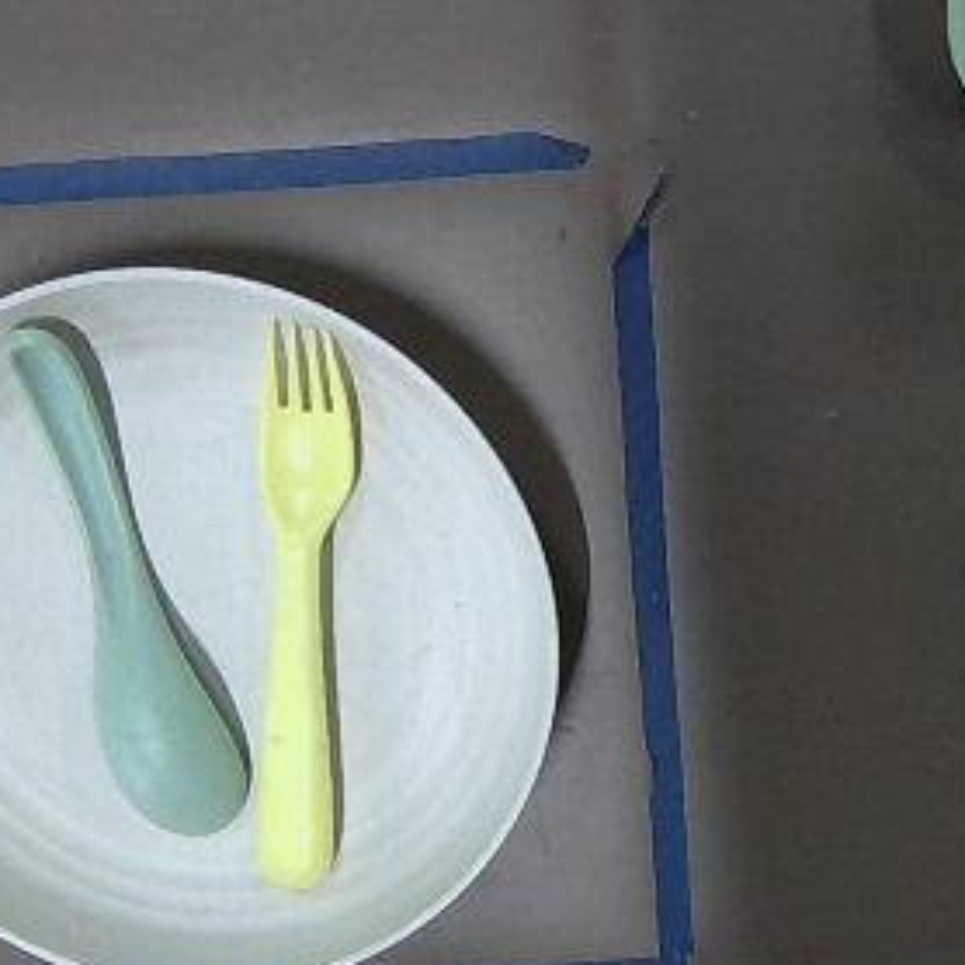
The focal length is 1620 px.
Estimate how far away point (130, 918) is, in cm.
46.7
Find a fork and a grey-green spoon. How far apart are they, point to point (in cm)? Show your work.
Fork: at (310, 428), depth ≈ 42.9 cm
Grey-green spoon: at (164, 734), depth ≈ 45.0 cm
Gap in the image plane ≈ 9.6 cm
Depth gap = 45.0 - 42.9 = 2.1 cm
Distance = √(gap in the image plane² + depth gap²) = √(9.6² + 2.1²) = 9.8 cm
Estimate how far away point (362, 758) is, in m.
0.46
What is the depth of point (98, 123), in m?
0.42
